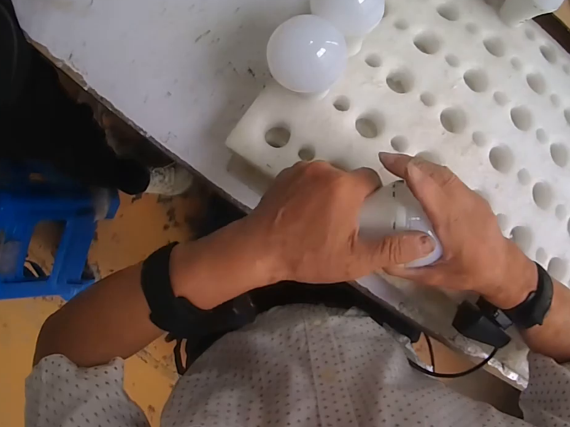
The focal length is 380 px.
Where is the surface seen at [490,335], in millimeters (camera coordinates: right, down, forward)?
(202, 125, 321)

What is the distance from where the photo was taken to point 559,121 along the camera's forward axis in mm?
362

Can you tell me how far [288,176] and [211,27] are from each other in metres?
0.280

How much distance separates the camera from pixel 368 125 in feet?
1.277

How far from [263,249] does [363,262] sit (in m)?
0.065

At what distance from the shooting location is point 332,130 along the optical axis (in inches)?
13.76

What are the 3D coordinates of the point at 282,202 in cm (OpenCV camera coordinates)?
(-0.2, -0.7, 25.5)

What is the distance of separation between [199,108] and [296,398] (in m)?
0.327

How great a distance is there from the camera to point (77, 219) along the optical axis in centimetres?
93.4

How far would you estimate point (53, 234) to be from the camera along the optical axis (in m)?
1.111

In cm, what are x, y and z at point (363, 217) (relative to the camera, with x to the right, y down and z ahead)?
(5.4, 0.3, 25.5)

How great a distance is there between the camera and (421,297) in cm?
40.7

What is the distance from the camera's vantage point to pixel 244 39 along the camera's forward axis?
0.428 metres

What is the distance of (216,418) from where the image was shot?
21.4 cm

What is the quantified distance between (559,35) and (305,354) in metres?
0.521

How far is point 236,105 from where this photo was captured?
42.5 centimetres
